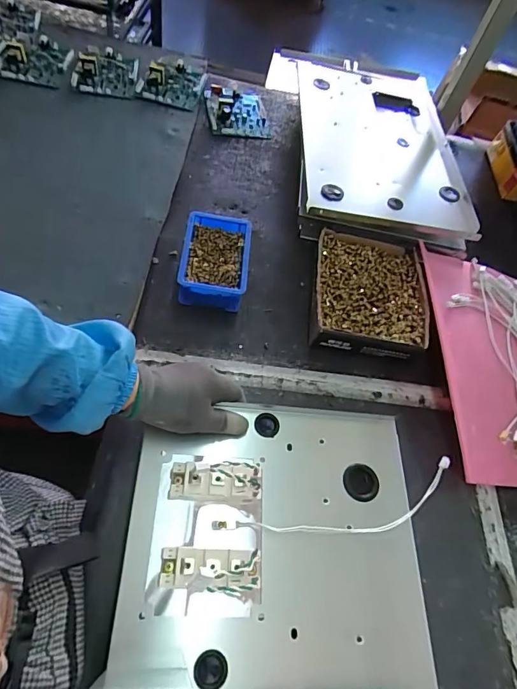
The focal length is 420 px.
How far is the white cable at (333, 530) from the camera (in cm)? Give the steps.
Edges: (212, 529), (450, 462)
Physical size: about 27.8 cm
Size in pixels = sqrt((450 - 212)^2 + (529 - 462)^2) = 247 px
Distance = focal length * physical size / size in pixels = 420 * 27.8 / 247 = 47.3 cm
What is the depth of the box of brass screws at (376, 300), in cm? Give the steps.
Edges: (370, 239), (371, 353)
Physical size: about 17.9 cm
Size in pixels = sqrt((371 - 370)^2 + (353 - 239)^2) = 114 px
Distance = focal length * physical size / size in pixels = 420 * 17.9 / 114 = 65.9 cm
